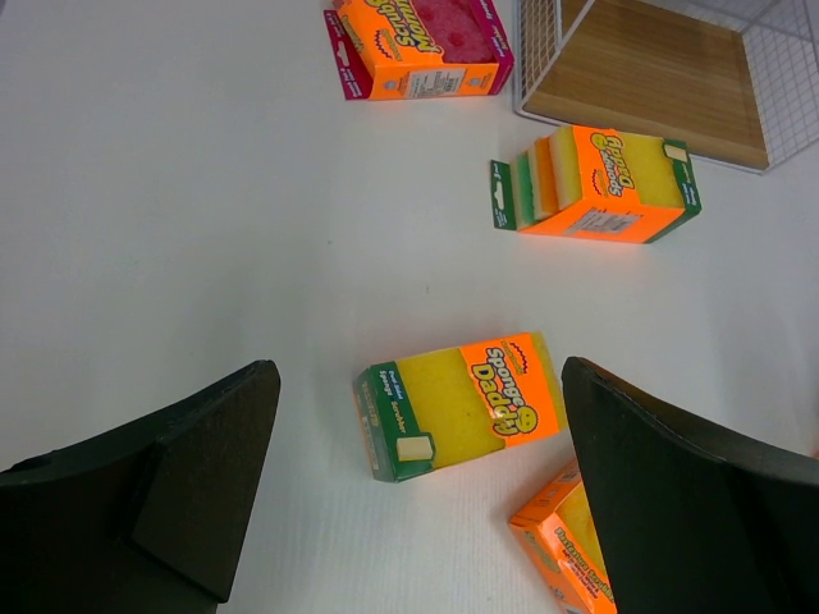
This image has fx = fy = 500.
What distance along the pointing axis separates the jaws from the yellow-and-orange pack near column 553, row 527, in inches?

0.8 in

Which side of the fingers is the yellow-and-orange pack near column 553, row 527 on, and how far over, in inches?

3.5 in right

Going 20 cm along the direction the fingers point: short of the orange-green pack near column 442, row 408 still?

No

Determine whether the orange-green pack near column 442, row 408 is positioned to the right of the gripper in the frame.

Yes

